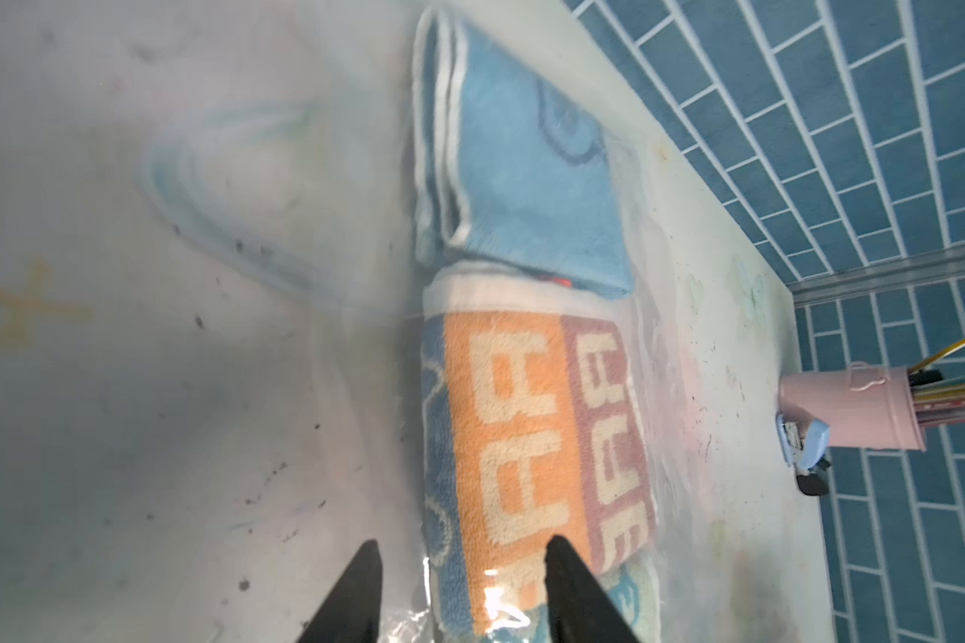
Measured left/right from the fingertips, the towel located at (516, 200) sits 26 millimetres to the right.
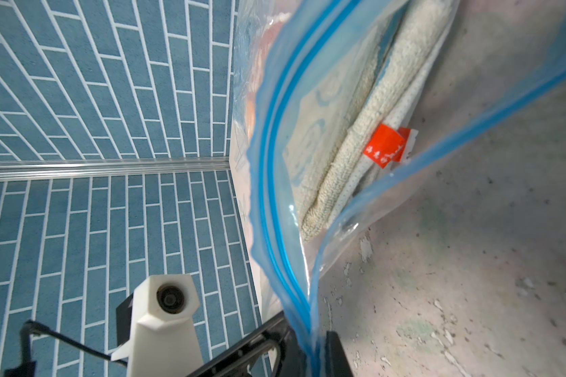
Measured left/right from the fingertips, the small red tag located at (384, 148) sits 37 millimetres to the right.
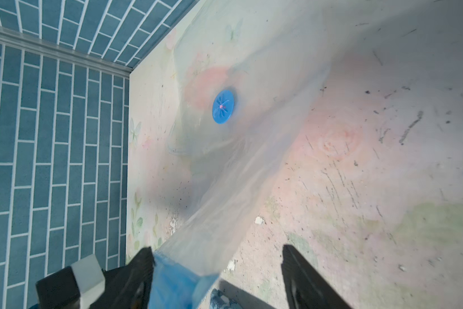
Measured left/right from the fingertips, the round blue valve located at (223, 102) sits 18 millimetres to the right.
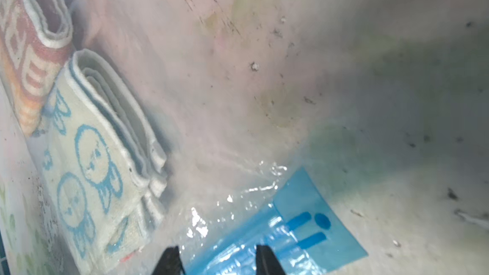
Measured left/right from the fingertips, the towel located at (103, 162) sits 81 millimetres to the left.
